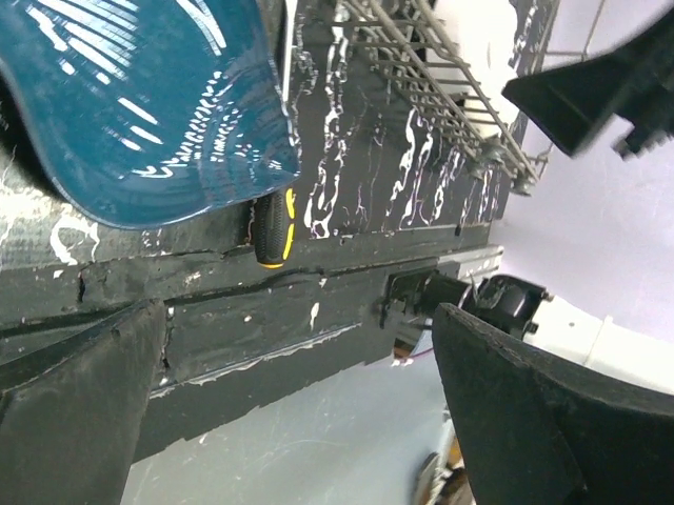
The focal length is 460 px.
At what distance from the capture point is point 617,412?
0.07 meters

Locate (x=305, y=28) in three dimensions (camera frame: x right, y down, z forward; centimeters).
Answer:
(-2.3, -16.4, 33.4)

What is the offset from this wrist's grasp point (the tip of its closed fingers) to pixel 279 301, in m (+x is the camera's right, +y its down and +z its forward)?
(-0.038, 0.025, 0.255)

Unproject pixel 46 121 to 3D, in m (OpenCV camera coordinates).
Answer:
(-0.129, -0.058, 0.192)

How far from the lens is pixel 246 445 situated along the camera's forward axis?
41.8 cm

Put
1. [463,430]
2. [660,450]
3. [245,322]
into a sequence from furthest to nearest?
[245,322], [463,430], [660,450]

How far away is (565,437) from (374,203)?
40.5 cm

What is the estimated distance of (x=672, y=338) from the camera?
70.2 centimetres

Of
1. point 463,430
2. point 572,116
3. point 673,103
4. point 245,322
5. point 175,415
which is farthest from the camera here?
point 245,322

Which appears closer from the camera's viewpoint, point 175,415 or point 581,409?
point 581,409

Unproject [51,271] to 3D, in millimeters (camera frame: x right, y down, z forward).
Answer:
(-159, 11, 241)

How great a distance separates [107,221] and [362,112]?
26.5 centimetres

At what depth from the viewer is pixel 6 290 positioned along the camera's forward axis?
22.5 cm

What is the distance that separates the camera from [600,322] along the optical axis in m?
0.50

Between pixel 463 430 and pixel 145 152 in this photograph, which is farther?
pixel 145 152

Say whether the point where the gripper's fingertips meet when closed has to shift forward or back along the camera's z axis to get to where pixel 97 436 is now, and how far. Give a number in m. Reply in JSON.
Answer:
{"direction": "back", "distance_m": 0.051}

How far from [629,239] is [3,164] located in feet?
2.61

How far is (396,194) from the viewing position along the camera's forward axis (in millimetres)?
506

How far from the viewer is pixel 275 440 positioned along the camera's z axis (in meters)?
0.45

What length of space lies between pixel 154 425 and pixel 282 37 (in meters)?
0.29

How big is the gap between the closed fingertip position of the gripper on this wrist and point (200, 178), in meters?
0.15

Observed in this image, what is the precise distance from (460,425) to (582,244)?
28.97 inches

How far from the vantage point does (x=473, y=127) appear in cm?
46.9

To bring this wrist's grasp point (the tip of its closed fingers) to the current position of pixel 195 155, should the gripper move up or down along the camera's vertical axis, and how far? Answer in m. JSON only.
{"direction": "up", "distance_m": 0.077}

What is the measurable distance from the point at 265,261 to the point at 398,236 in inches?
9.64

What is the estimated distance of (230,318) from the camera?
36.0 cm

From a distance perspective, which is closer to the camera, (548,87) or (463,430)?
(463,430)
